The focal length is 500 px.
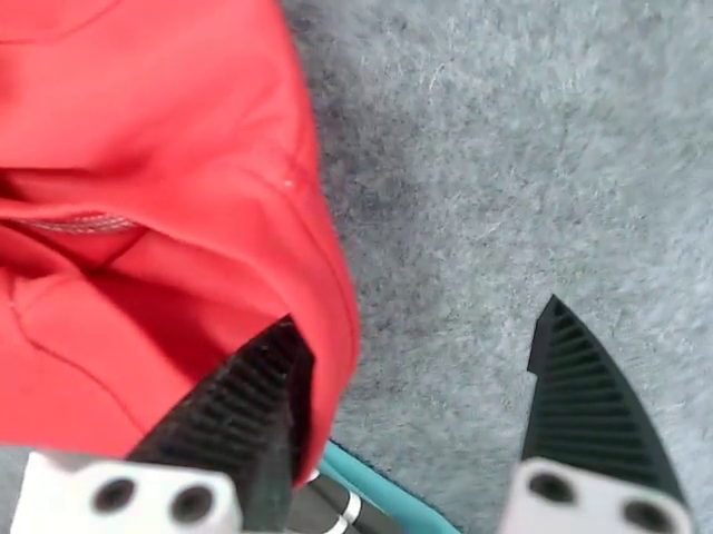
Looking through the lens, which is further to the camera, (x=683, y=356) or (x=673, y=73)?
(x=683, y=356)

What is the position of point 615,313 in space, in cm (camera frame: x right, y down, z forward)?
(10.0, 2.0, 19.3)

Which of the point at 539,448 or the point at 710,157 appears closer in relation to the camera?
the point at 539,448

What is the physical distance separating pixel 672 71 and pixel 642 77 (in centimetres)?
1.1

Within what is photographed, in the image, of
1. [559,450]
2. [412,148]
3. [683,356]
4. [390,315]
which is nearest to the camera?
[559,450]

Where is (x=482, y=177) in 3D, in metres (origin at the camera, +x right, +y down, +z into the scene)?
(0.043, -0.027, 0.166)

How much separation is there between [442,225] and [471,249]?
14 millimetres

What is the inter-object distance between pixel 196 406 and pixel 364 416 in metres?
0.11

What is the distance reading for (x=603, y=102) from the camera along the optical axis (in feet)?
0.54

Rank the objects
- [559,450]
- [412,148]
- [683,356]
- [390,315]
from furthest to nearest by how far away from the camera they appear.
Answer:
[683,356]
[390,315]
[412,148]
[559,450]

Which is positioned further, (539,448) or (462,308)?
(462,308)

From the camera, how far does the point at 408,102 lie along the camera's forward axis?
15.5cm

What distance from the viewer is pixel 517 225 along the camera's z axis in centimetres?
17.4

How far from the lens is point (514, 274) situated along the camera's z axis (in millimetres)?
181

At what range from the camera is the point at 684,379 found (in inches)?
8.21

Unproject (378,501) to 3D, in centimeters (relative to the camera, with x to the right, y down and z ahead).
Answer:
(1.1, 9.6, 20.1)

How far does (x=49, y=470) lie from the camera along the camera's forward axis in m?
0.15

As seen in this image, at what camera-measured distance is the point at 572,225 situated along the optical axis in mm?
177

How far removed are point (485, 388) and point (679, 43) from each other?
0.14 m

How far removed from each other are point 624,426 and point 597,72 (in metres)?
0.12

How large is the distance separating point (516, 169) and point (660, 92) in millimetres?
53

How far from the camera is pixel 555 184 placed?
17.1 cm

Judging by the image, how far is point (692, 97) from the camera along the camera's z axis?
0.553 ft
